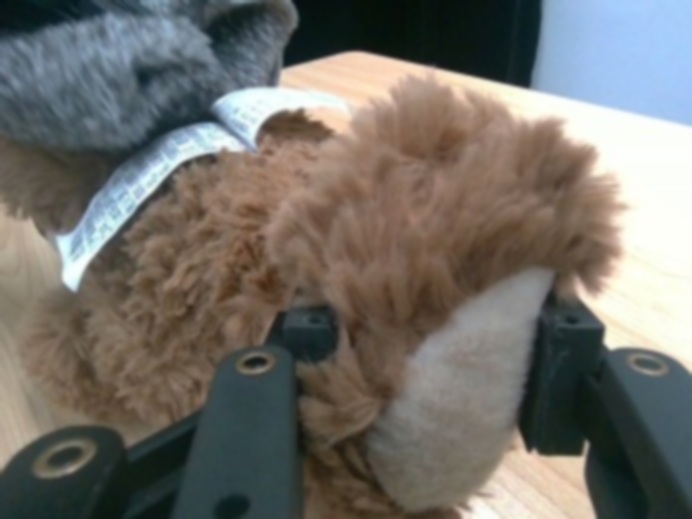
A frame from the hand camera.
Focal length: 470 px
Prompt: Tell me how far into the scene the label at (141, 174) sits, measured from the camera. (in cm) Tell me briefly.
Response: 15.2 centimeters or so.

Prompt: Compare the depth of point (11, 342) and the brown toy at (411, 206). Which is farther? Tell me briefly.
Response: Looks like point (11, 342).

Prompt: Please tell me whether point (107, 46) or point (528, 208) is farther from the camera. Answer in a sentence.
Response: The farther one is point (107, 46).

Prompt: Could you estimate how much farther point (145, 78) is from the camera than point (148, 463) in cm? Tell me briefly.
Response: Roughly 9.8 centimeters.

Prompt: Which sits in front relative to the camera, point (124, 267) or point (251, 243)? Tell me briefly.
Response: Point (251, 243).

